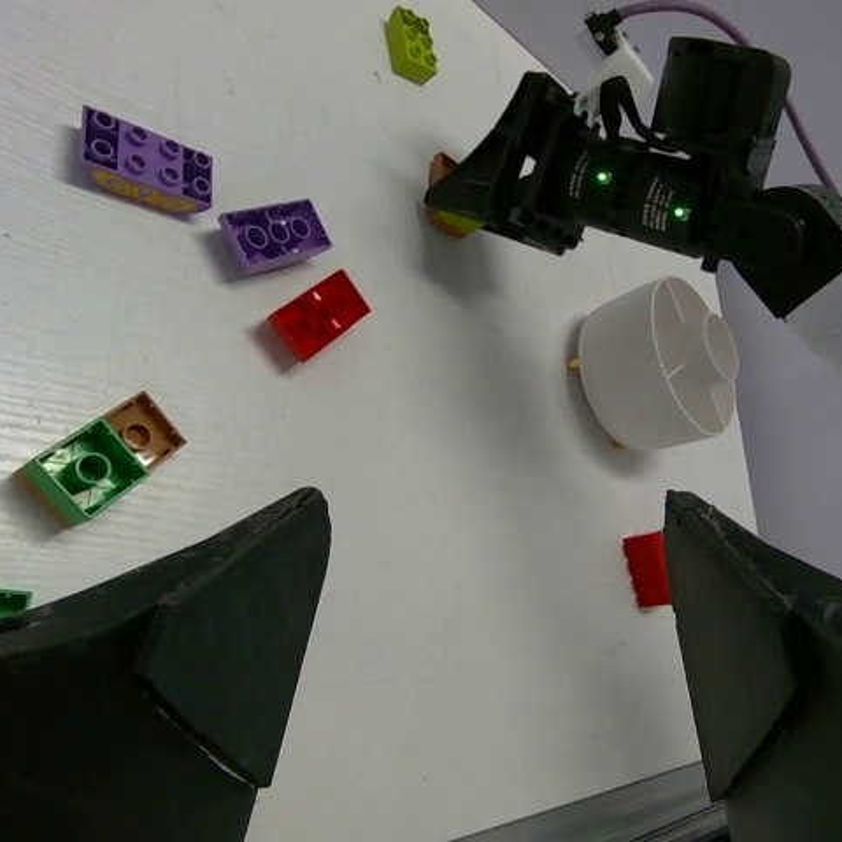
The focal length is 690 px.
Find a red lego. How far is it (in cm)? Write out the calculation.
Position in the image: (307, 323)
Edges: (304, 293), (335, 337)
Apparent size = sqrt((335 - 304)^2 + (337 - 293)^2) = 54 px
Actual size: about 3.1 cm
Distance = focal length * actual size / apparent size = 690 * 3.1 / 54 = 39.6 cm
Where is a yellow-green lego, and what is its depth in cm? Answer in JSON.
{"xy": [409, 30], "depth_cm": 53.1}
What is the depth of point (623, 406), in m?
0.587
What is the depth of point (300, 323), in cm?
39.1
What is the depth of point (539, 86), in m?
0.434
